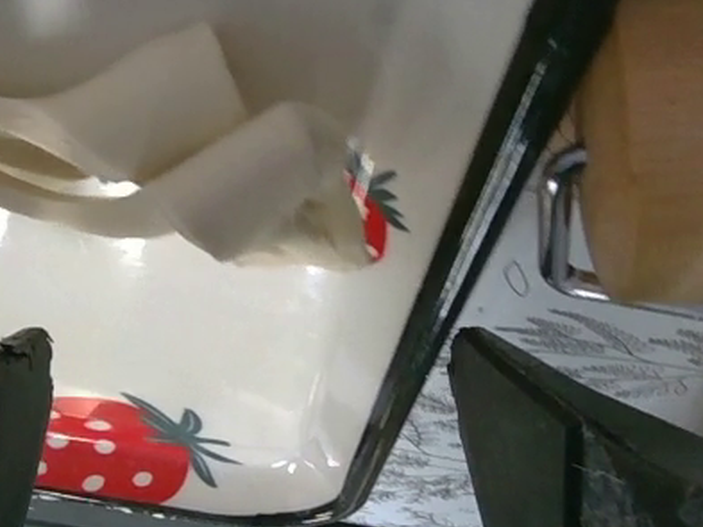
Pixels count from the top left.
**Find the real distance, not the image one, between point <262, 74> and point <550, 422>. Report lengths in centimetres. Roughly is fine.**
7 centimetres.

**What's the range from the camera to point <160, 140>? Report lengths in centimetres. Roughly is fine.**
12 centimetres.

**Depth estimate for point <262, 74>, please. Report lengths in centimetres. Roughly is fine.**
12 centimetres.

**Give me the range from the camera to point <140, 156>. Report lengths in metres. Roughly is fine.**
0.12 metres.

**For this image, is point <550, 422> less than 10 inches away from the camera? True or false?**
True.

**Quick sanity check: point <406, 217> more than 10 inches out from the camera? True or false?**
False.

